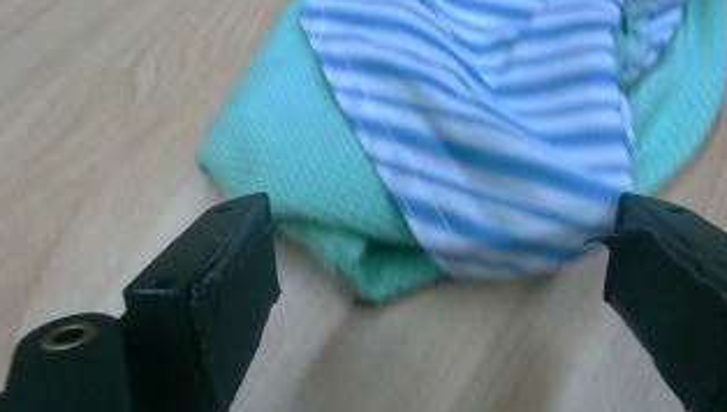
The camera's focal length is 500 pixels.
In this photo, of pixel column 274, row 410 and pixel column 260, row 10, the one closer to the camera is pixel column 274, row 410.
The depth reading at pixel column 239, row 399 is one hundred sixteen millimetres.
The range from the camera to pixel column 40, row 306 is one hundred thirty-two millimetres.
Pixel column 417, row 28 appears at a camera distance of one hundred seventeen millimetres.
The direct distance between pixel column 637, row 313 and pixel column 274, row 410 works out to eighty millimetres.
